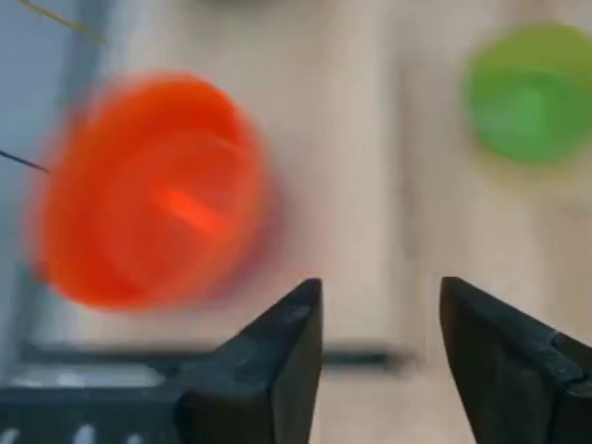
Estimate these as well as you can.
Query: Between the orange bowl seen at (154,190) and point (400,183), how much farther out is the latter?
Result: Roughly 12.9 centimeters farther from the camera.
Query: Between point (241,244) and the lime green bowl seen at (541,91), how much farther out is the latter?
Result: Roughly 16.3 centimeters farther from the camera.
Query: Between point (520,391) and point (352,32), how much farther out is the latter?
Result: Roughly 19.9 centimeters farther from the camera.
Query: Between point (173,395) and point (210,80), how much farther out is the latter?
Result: Roughly 24.8 centimeters farther from the camera.
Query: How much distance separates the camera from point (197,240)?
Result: Estimated at 23.5 centimeters.
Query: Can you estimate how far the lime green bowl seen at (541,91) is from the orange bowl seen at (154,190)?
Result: About 32.6 centimeters, straight-line.
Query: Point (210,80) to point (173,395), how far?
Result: They're about 27.2 centimeters apart.
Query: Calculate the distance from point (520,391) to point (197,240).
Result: Roughly 19.2 centimeters.
